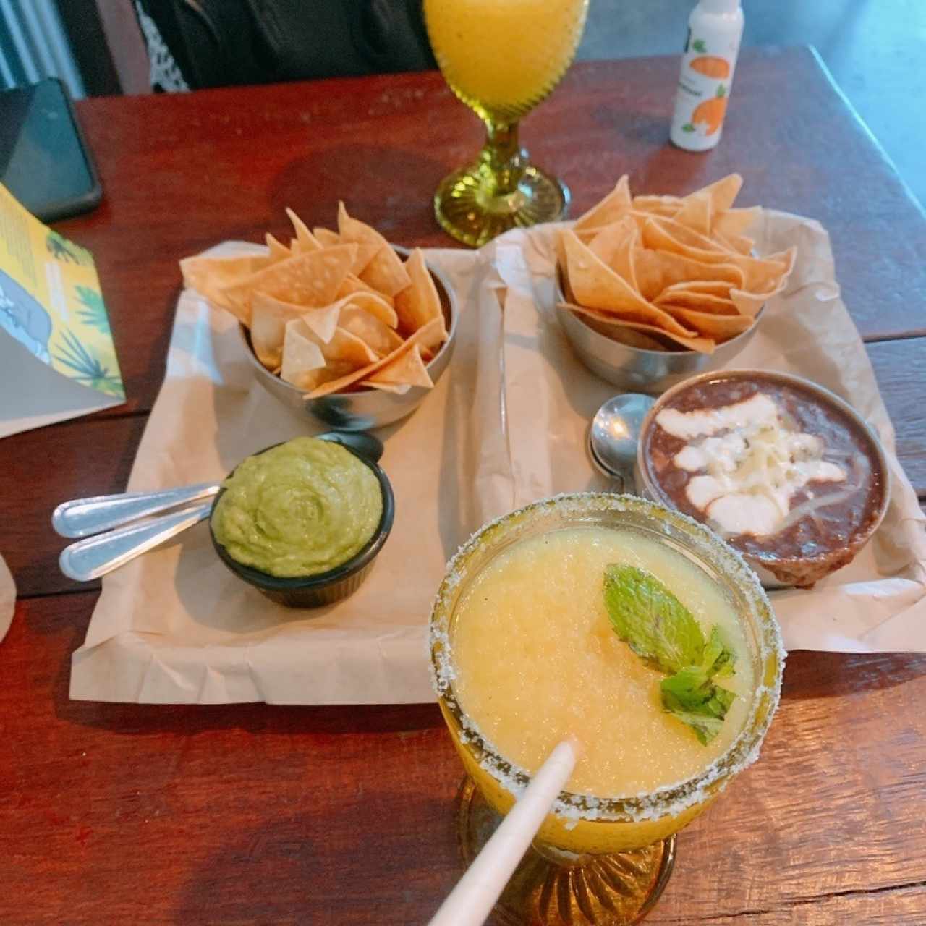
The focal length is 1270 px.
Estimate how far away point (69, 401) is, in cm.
54.7
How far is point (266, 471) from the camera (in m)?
0.482
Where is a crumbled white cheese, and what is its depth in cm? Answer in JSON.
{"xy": [746, 463], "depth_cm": 49.5}
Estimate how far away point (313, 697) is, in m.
0.456
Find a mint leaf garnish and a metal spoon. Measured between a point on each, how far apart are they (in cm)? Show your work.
Mint leaf garnish: pixel (671, 647), depth ~ 36.8 cm
Metal spoon: pixel (146, 506), depth ~ 50.0 cm
Gap in the image plane ~ 18.9 cm
Depth gap = 50.0 - 36.8 = 13.2 cm
Distance = sqrt(gap in the image plane**2 + depth gap**2) = sqrt(18.9**2 + 13.2**2) = 23.1 cm
